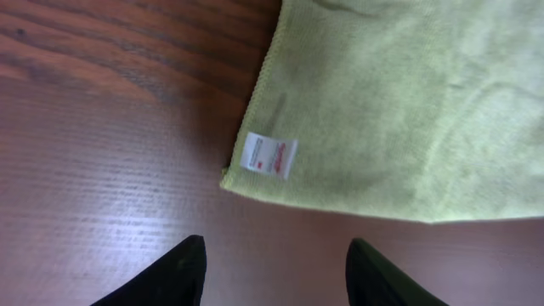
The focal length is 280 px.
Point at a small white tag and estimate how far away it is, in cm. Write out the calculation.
Position in the image: (269, 152)
Opposite edges: (264, 172), (272, 139)
Span in pixels = √((272 - 264)² + (172 - 139)²) = 34 px
True span ≈ 2.2 cm
Depth = focal length · true span / span in pixels = 280 · 2.2 / 34 = 18.1 cm
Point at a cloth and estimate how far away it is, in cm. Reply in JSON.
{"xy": [401, 82], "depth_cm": 18.6}
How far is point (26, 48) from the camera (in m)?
0.134
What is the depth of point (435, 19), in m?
0.185
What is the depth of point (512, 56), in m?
0.211
